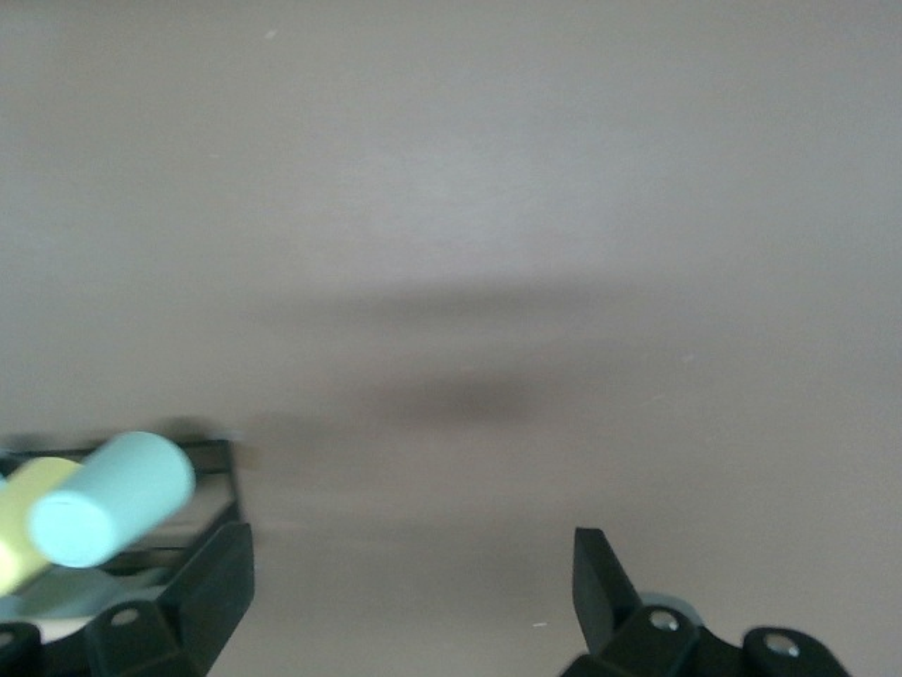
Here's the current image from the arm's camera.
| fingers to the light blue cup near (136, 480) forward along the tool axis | 21 cm. |
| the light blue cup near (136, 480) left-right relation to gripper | Left. |
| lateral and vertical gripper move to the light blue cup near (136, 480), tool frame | Left: 21 cm, then down: 6 cm. |
